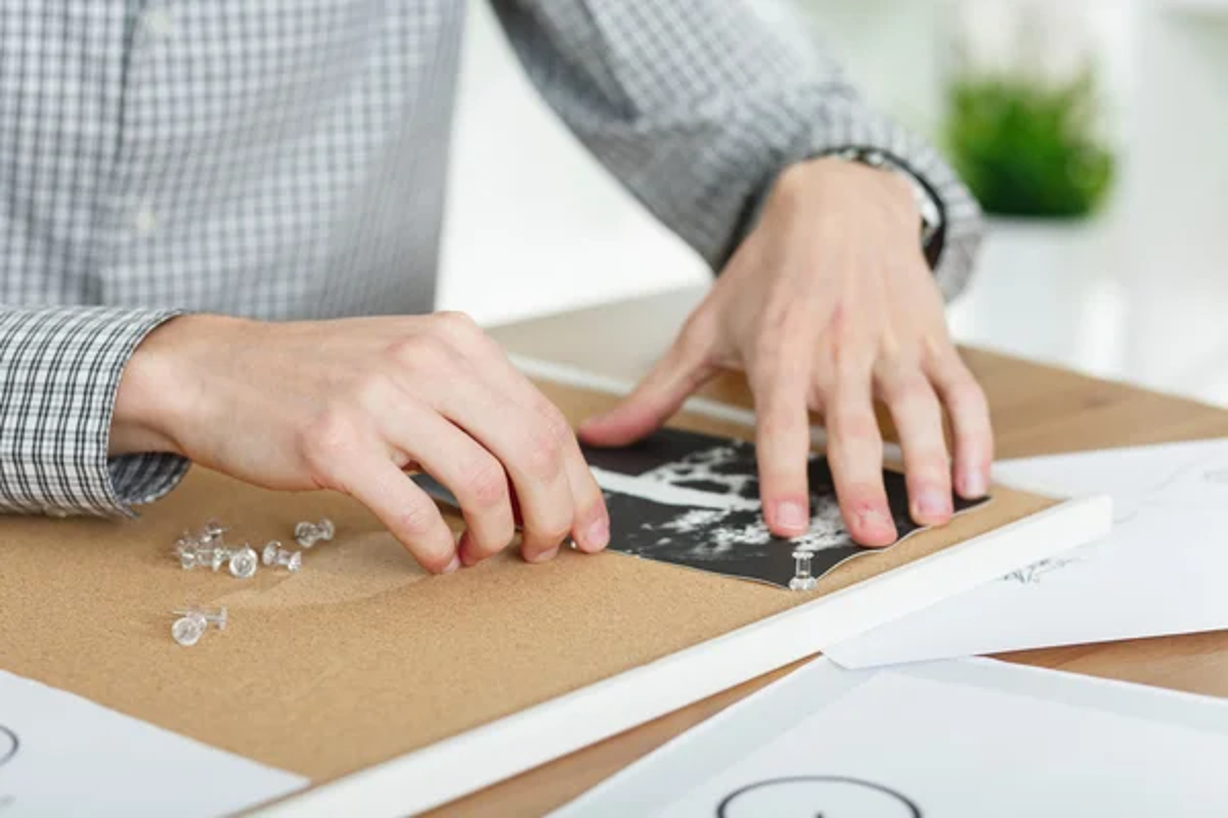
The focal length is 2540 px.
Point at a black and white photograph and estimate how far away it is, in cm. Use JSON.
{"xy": [719, 508], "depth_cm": 65.9}
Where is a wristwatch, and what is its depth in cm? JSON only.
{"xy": [917, 193], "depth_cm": 84.4}
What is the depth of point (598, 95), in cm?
93.4
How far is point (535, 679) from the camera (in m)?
0.542
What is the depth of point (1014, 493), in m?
0.669
